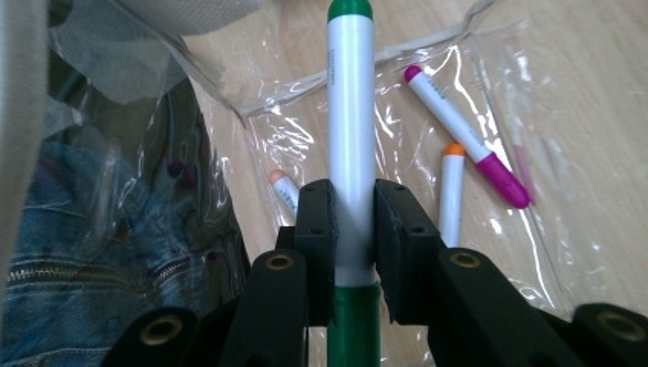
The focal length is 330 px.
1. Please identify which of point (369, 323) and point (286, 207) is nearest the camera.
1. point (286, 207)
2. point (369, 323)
2
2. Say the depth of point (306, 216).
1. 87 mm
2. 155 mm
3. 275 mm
1
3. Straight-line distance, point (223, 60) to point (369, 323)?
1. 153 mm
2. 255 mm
2
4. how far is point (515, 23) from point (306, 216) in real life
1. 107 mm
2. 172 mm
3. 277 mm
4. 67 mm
3
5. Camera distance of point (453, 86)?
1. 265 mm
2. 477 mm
1
